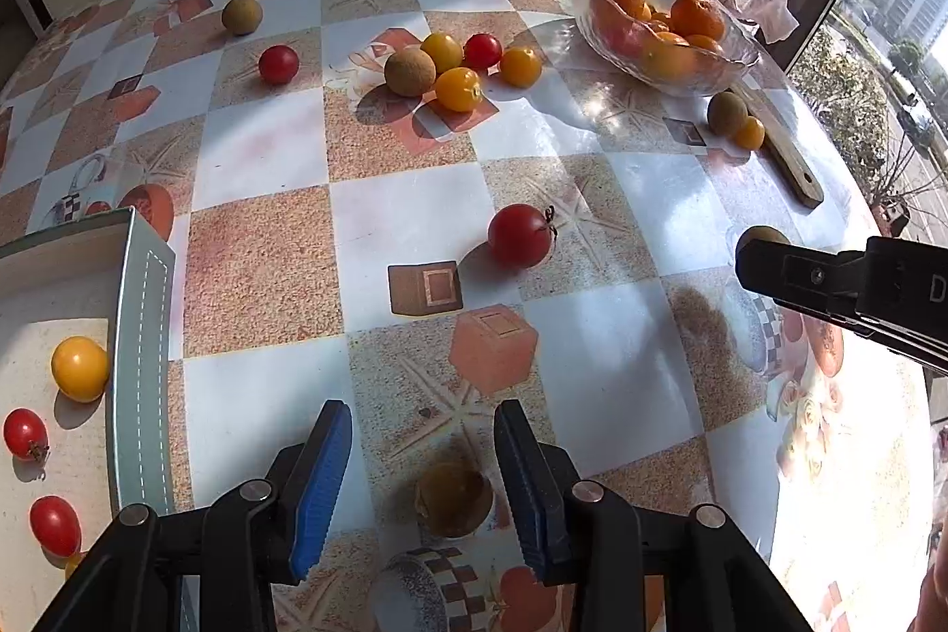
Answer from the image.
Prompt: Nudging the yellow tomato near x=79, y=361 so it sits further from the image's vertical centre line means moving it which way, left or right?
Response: left

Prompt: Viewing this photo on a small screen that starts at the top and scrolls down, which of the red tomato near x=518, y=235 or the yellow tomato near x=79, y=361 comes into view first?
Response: the red tomato

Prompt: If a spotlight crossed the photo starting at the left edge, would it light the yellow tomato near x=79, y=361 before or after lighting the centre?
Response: before

